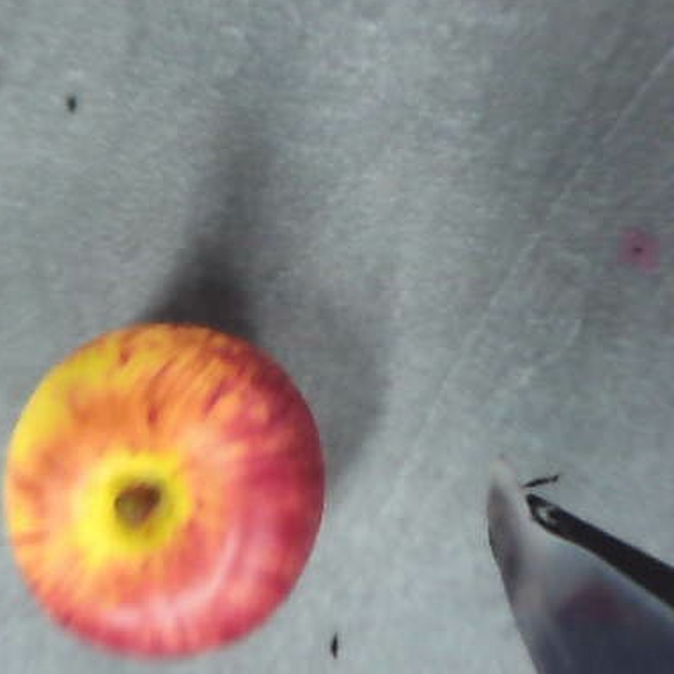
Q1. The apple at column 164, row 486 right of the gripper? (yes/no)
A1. No

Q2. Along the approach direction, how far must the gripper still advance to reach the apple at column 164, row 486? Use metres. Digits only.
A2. 0.021

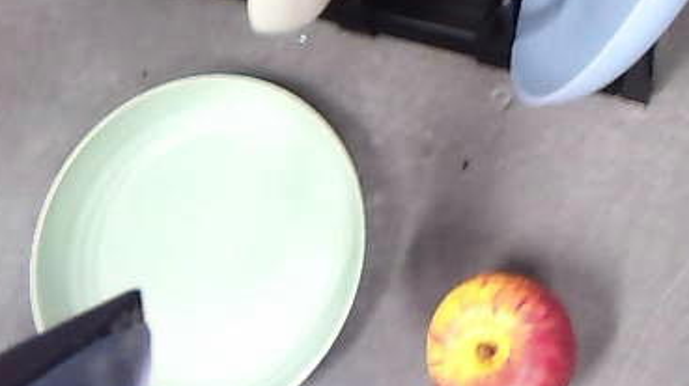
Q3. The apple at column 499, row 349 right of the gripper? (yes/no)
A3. Yes

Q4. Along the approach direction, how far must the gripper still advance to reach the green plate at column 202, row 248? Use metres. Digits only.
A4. 0.318

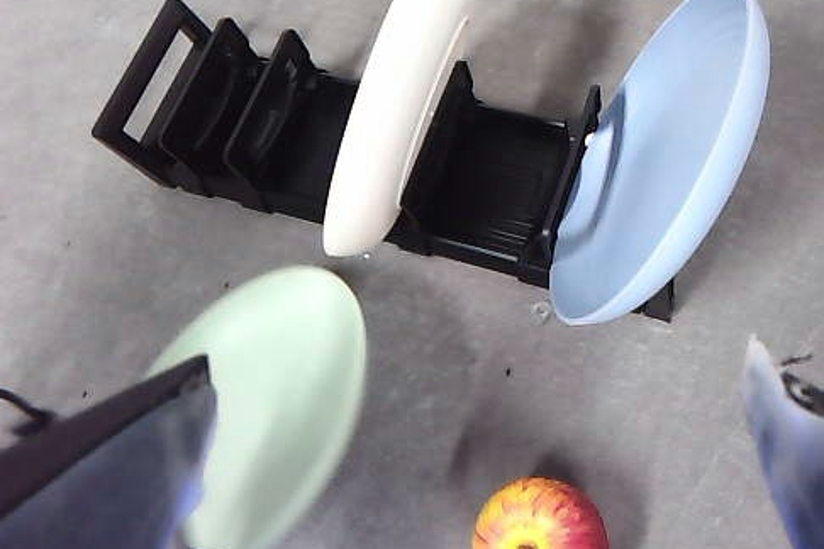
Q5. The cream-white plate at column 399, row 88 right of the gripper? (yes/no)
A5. No

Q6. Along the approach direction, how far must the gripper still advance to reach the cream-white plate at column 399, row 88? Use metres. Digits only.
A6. 0.247

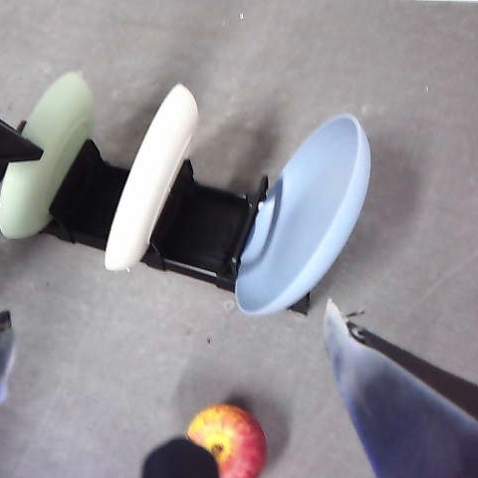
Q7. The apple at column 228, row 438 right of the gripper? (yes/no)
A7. Yes

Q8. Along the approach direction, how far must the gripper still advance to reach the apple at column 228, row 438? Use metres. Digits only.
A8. 0.173

